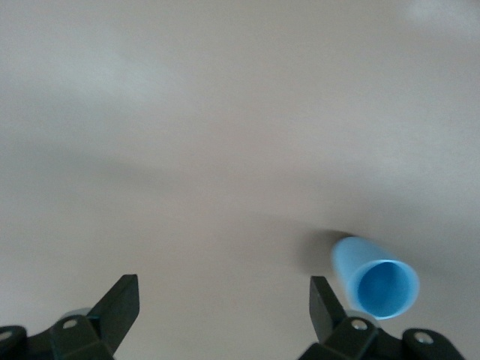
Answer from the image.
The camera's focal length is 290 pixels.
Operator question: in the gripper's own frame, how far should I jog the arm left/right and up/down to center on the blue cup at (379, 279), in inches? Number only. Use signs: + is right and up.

[7.6, -3.4]

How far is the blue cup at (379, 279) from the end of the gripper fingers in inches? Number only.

11.9

